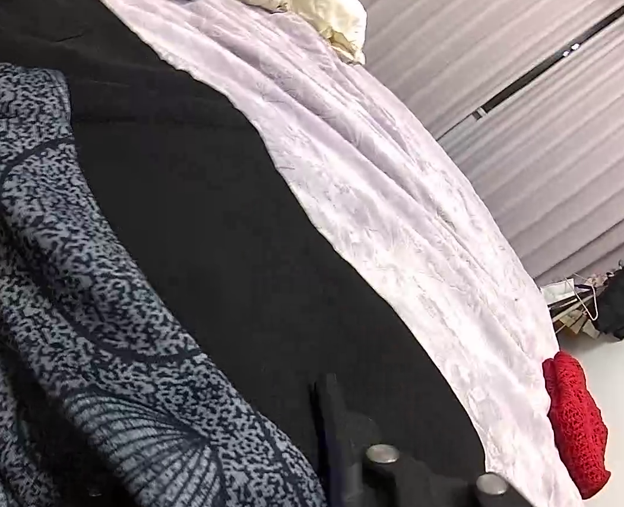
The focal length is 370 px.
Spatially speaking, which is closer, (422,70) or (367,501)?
(367,501)

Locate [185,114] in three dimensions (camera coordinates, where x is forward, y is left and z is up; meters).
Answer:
(0.176, 0.065, 0.075)

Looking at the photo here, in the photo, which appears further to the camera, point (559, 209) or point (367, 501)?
point (559, 209)

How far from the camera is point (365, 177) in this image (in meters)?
0.396

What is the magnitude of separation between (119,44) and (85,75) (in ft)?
0.204

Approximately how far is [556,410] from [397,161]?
46.3 cm

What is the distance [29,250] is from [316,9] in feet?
3.132

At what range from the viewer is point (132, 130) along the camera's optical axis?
0.139 meters

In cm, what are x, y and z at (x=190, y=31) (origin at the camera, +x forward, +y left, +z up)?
(32.5, 12.4, 24.3)

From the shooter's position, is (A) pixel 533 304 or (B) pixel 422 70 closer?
(A) pixel 533 304

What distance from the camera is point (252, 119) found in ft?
0.925

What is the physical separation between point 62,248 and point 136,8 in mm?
355

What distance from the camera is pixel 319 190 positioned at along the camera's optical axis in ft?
0.922

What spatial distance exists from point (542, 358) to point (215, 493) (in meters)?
0.792

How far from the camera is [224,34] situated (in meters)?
0.379

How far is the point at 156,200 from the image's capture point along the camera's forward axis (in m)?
0.125

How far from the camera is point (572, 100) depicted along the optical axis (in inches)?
54.33

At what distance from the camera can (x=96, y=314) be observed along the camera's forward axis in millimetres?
64

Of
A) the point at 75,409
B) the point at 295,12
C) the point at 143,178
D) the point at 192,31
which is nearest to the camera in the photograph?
the point at 75,409

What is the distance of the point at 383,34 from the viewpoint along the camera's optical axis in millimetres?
1650

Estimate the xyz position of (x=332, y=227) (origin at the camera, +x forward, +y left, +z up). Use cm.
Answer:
(25.8, -1.5, 1.9)

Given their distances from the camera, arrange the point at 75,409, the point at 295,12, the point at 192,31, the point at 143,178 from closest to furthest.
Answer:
the point at 75,409, the point at 143,178, the point at 192,31, the point at 295,12

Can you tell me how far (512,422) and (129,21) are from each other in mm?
549
